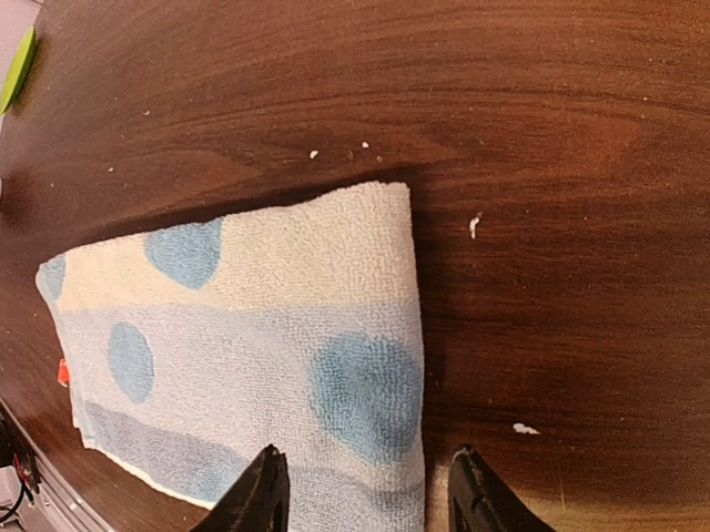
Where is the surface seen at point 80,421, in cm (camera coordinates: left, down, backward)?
(19.7, 11.1, -19.8)

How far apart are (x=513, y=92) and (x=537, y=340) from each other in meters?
0.082

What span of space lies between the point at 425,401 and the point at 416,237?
0.183 feet

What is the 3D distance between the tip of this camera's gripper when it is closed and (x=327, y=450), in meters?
0.032

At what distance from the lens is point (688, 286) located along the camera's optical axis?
87 mm

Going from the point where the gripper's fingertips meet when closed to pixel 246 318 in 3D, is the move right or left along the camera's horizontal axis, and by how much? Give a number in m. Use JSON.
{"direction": "left", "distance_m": 0.043}

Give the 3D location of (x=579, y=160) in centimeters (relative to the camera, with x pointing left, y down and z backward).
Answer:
(-6.9, -3.3, -10.2)

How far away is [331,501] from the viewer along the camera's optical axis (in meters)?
0.118

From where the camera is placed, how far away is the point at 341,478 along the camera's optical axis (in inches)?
4.60

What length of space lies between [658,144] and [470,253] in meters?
0.075

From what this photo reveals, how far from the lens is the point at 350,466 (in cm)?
11.5

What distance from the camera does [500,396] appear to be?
0.111m

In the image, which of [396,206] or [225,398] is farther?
[225,398]

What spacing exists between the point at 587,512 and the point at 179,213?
0.217 m

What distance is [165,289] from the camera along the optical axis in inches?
5.80

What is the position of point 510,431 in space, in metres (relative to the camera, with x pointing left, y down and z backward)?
(-0.049, 0.055, -0.109)

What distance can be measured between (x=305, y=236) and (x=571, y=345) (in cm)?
9.0

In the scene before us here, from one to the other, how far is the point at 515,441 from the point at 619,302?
0.184 feet

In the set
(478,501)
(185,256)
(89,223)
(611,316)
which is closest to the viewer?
(478,501)

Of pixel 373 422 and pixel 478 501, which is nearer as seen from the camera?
pixel 478 501

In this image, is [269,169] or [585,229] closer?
[585,229]

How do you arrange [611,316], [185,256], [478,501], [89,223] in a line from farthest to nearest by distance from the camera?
[89,223]
[185,256]
[611,316]
[478,501]

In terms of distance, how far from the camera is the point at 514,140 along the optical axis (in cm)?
11.1

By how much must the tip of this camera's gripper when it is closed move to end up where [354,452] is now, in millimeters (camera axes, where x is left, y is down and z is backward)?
(4, 8, -21)

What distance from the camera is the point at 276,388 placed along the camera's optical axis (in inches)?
5.11

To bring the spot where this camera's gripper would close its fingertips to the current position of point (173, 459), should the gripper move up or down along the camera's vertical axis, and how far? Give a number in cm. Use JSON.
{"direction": "down", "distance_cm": 4.2}

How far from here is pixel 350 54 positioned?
5.36 inches
